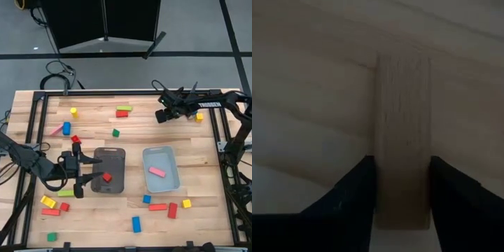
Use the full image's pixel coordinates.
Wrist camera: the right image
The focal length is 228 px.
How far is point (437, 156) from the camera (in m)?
0.11
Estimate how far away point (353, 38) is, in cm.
10.4
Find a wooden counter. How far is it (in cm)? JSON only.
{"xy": [259, 105], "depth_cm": 10.1}
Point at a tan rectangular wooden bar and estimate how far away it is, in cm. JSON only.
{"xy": [403, 133], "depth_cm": 9.7}
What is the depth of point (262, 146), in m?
0.10
